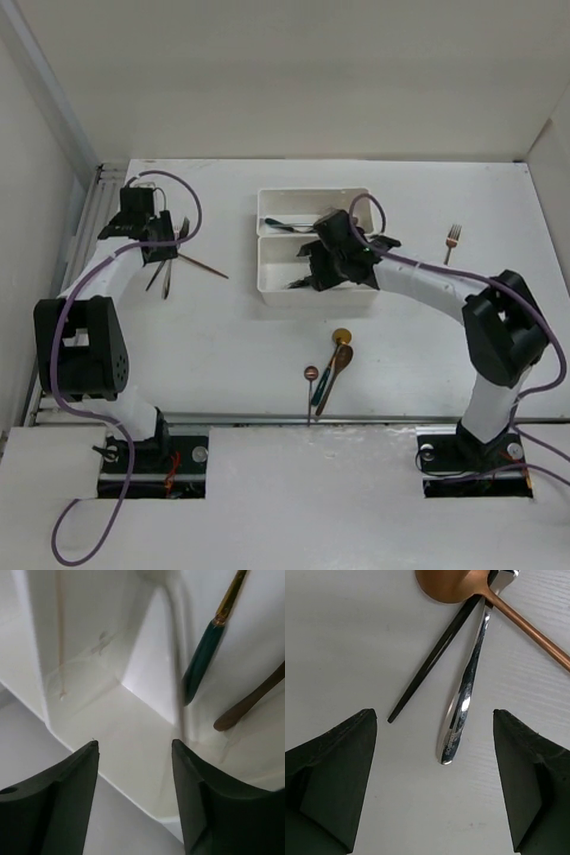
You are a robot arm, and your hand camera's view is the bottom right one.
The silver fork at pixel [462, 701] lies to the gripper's right.
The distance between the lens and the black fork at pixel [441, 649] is 220 mm.
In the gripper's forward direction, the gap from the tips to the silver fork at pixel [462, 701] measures 51 mm.
